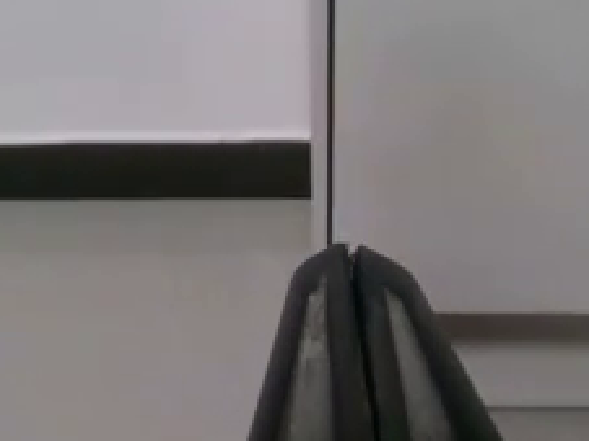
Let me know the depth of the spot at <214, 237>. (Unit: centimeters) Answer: 72.9 cm
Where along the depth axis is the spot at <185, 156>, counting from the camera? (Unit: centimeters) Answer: 73.3 cm
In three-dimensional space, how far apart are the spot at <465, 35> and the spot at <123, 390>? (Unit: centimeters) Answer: 37.1 cm
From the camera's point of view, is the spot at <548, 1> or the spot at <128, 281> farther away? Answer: the spot at <128, 281>
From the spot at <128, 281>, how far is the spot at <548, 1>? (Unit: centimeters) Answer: 42.1 cm
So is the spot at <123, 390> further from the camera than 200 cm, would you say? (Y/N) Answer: N
